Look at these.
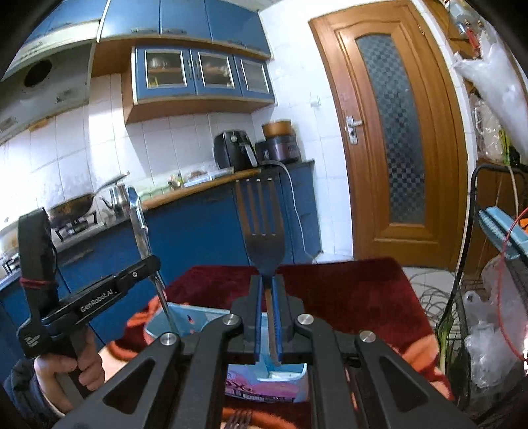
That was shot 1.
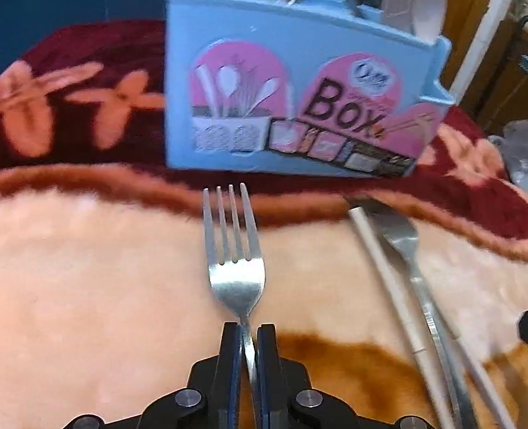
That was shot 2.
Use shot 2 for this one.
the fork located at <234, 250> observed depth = 0.155 m
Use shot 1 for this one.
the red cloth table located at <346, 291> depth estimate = 0.348 m
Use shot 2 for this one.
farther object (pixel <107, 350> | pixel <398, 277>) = pixel <398, 277>
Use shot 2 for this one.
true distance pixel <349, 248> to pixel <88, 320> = 0.136 m
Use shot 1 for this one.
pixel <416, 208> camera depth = 1.019 m
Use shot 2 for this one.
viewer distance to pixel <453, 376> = 0.130 m
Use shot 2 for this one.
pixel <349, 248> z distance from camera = 0.176 m
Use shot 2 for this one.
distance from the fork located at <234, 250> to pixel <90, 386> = 0.089 m
